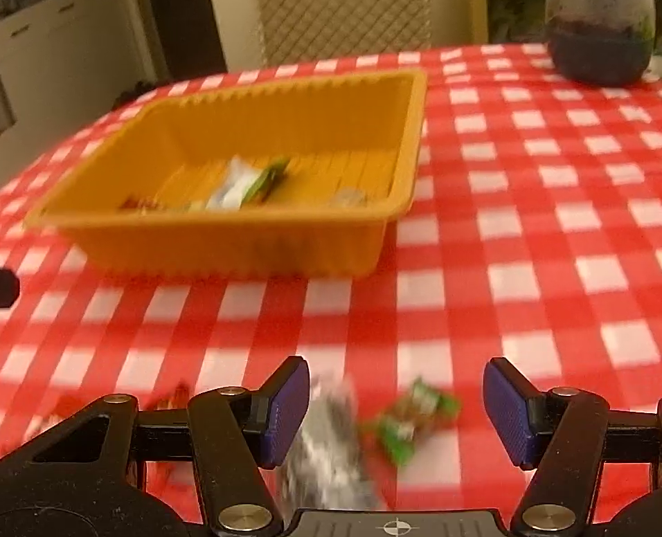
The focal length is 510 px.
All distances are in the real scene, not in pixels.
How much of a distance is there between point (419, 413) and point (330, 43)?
114.2 cm

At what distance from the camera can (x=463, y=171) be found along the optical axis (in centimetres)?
39.1

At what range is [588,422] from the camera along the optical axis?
7.9 centimetres

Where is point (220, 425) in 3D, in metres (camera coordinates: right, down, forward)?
(-0.019, 0.027, 0.085)

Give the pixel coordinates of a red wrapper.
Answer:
(173,399)

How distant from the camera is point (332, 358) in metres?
0.28

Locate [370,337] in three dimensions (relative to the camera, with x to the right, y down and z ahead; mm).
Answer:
(22, 38, 282)

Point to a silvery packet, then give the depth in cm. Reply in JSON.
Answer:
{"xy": [325, 448], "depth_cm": 21.1}

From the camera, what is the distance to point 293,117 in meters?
0.44

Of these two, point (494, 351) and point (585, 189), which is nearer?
point (494, 351)

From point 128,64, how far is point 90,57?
397mm

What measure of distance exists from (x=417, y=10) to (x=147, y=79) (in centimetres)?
254.8

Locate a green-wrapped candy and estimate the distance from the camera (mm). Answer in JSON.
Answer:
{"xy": [410, 420], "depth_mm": 222}

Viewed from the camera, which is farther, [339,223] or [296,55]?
[296,55]

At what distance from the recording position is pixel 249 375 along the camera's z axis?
0.910 ft

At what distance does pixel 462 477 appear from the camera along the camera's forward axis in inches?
8.17

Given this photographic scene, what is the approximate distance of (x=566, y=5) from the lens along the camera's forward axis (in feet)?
1.49

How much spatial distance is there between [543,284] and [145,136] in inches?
14.45

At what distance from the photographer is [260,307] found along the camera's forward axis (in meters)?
0.32

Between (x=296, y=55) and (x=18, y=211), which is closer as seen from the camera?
(x=18, y=211)

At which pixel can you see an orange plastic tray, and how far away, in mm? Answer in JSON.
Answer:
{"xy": [232, 243], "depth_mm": 310}
